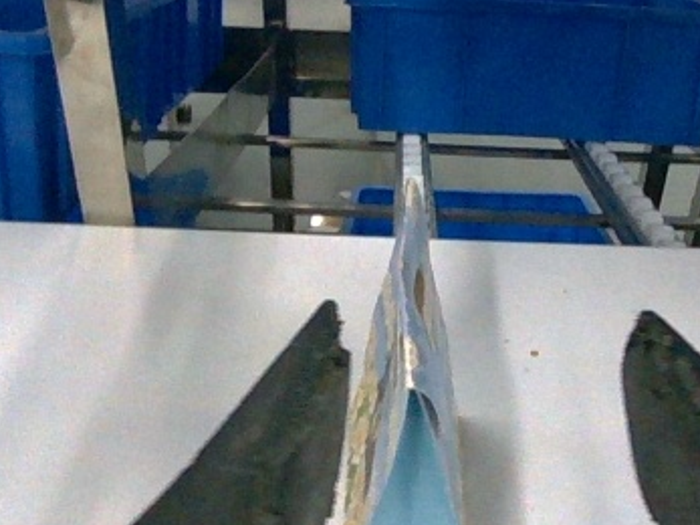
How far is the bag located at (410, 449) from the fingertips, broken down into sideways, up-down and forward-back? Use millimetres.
13 mm left, 157 mm down and 109 mm forward
